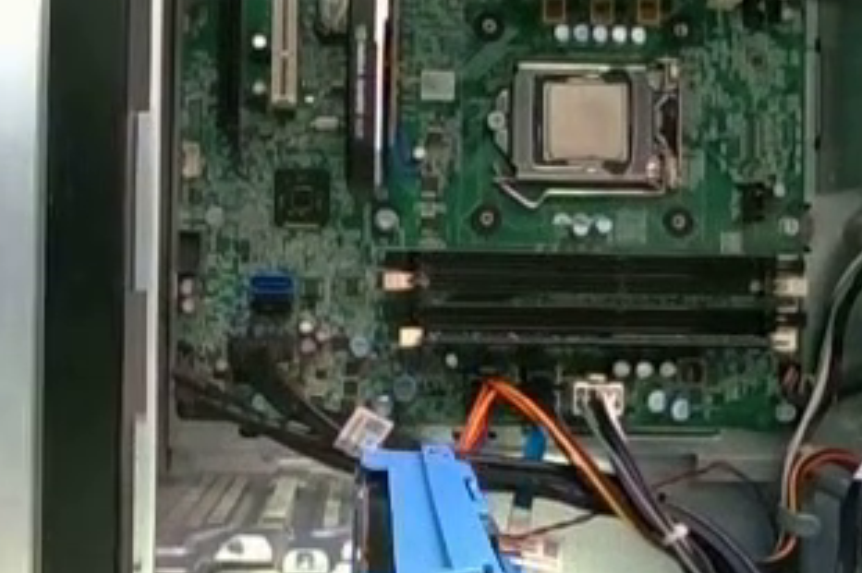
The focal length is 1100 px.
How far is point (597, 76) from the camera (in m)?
0.421
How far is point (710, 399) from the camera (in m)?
0.428
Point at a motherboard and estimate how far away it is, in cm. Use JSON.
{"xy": [491, 98], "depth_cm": 42.7}
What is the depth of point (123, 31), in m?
0.270
